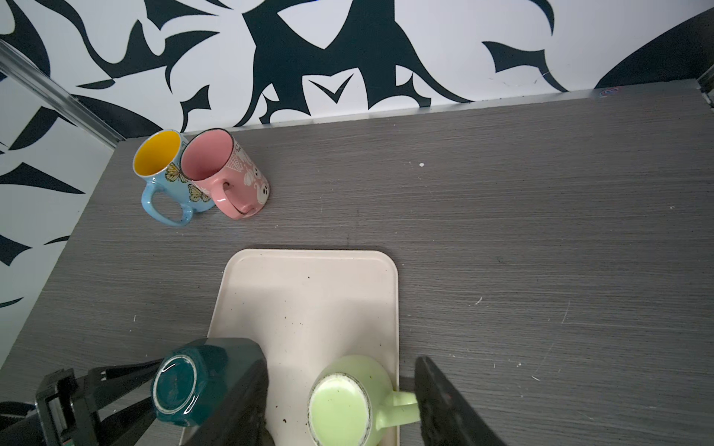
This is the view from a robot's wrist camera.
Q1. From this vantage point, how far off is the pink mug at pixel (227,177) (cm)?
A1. around 35.1 centimetres

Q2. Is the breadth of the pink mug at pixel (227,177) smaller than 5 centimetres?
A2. no

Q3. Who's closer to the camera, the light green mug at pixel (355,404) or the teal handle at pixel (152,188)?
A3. the light green mug

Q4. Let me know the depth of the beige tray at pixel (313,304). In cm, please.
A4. around 35.8 centimetres

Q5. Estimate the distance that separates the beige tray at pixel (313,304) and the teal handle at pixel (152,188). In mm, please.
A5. around 291 millimetres

